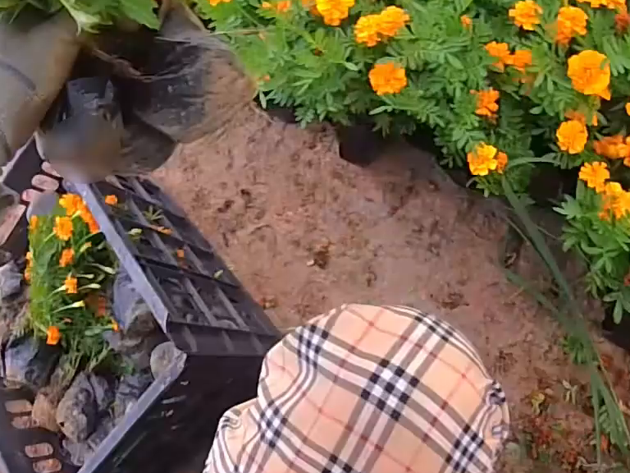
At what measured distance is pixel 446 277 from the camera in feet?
2.167

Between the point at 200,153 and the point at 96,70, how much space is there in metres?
0.652

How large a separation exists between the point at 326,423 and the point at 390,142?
53.2 cm

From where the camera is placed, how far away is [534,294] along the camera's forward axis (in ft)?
1.993

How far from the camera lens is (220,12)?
60.4 cm

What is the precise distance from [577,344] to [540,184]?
0.699ft

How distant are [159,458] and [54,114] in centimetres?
55.5

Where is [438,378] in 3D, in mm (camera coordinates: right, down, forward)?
(68, 74, 261)

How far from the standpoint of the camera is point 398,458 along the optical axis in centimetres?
25.2

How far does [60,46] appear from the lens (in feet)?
0.730

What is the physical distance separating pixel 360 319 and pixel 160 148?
0.178 meters

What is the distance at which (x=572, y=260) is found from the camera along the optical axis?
1.996 feet

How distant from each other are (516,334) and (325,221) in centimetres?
31.3

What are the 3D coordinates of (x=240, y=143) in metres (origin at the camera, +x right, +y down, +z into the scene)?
(-0.122, -0.161, 0.851)

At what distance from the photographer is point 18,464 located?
566mm

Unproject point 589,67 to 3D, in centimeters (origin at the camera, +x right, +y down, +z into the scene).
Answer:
(23.3, -15.4, 37.0)

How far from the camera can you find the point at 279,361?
33.4 centimetres

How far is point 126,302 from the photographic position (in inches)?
23.49
